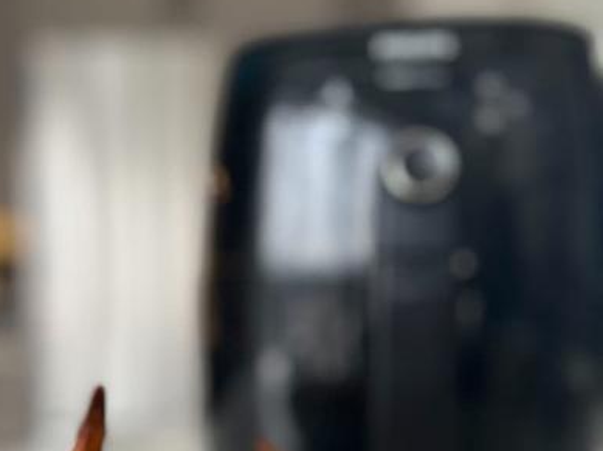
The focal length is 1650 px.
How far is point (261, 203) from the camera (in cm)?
94.8
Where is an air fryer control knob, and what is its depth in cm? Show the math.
Location: (420, 166)
Edges: (388, 191), (451, 140)
Size in the image = sqrt((451 - 388)^2 + (191 - 140)^2) = 81 px
Real size: about 4.5 cm
Depth = focal length * real size / size in the image = 1650 * 4.5 / 81 = 91.7 cm
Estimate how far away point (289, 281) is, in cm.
94.2
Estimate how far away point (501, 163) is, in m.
0.895
